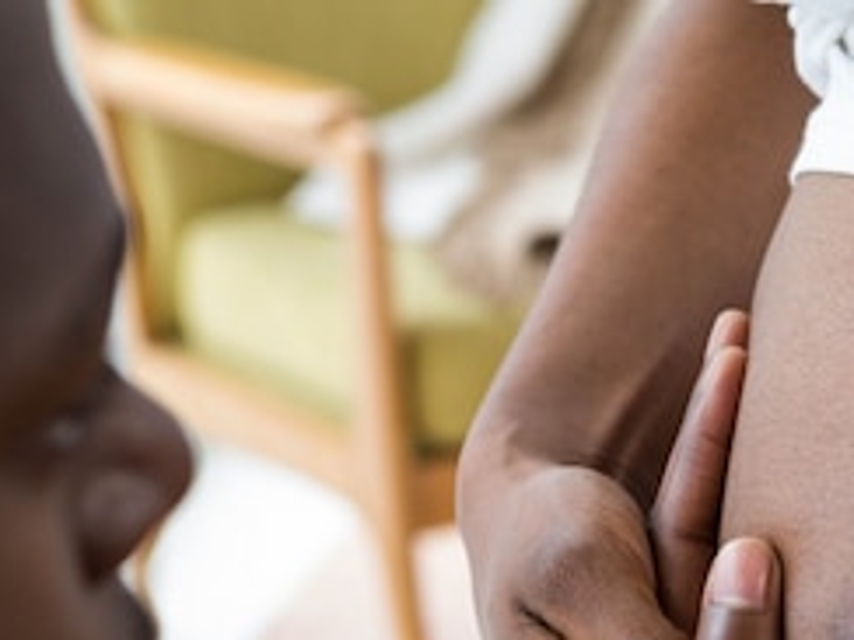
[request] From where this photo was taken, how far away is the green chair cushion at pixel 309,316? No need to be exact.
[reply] 4.6m
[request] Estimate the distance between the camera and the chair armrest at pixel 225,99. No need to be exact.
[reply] 4.5m
